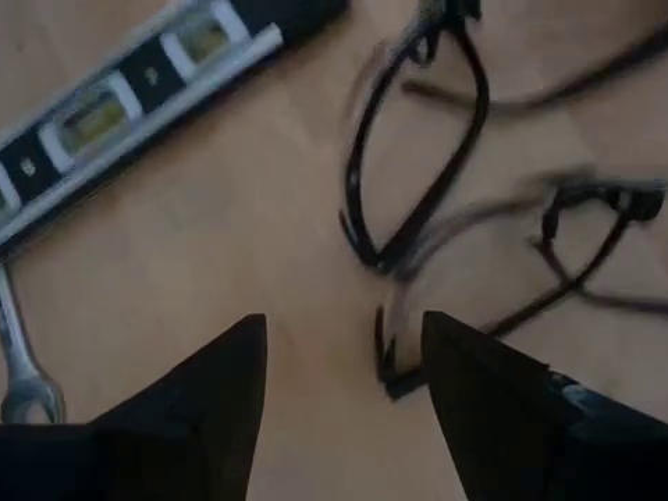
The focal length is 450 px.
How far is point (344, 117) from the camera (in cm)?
18.4
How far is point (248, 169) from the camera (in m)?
0.190
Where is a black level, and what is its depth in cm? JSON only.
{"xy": [209, 41], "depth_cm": 18.5}
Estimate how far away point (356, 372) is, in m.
0.176
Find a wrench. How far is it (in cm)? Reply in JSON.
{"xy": [34, 390], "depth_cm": 19.9}
